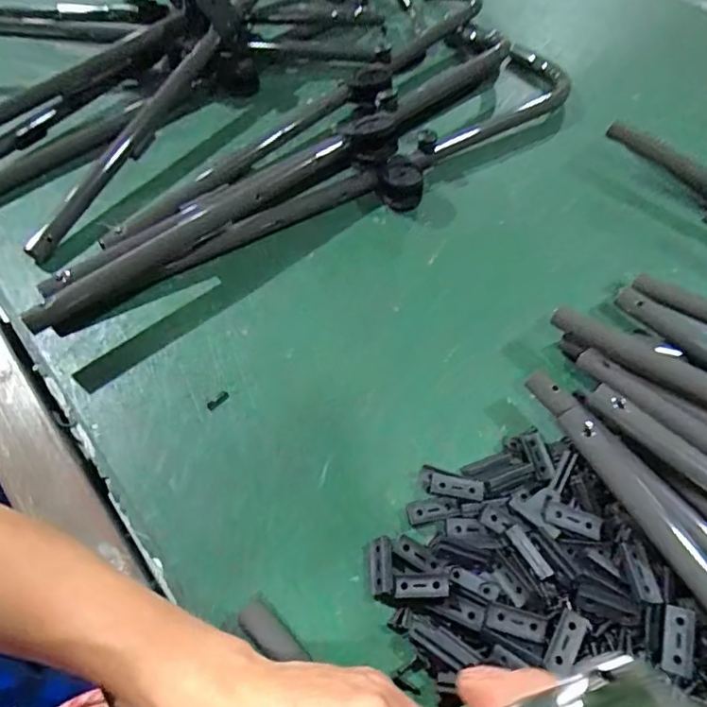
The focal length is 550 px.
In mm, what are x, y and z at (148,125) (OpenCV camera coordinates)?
(-237, -265, 635)

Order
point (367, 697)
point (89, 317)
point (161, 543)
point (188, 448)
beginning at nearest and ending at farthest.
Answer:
point (367, 697) → point (161, 543) → point (188, 448) → point (89, 317)

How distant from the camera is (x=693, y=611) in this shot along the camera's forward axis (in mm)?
326

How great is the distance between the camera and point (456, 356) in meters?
0.449

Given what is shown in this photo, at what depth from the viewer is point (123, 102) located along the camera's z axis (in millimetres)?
664

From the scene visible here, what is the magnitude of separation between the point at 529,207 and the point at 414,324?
0.185 metres

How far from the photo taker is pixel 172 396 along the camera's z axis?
420 mm

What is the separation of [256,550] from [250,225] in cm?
28.9

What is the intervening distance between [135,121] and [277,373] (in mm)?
391

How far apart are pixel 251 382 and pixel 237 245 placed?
0.475 feet

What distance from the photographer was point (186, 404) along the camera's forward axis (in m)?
0.415

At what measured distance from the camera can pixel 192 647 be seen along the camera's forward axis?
0.271 m

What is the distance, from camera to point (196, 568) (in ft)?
1.142

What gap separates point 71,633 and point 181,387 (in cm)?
19.1

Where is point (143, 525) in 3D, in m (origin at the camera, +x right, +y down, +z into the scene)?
(-0.139, 0.114, 0.361)

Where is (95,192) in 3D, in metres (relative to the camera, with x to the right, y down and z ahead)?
(-0.268, -0.168, 0.570)

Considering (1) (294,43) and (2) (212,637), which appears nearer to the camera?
(2) (212,637)

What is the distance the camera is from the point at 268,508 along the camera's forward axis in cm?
37.4

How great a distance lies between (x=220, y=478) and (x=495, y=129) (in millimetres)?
483

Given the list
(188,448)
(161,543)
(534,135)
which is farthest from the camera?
(534,135)

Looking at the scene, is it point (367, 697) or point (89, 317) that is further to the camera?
point (89, 317)

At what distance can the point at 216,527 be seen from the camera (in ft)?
1.196
